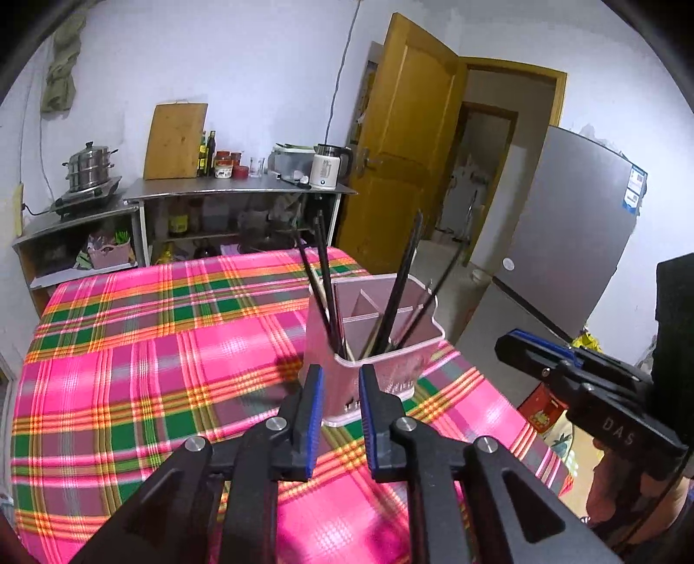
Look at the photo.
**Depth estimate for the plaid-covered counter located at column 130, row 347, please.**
11.7 inches

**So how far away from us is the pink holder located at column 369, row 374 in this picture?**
4.3 inches

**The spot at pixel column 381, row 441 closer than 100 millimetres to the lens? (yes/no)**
Yes

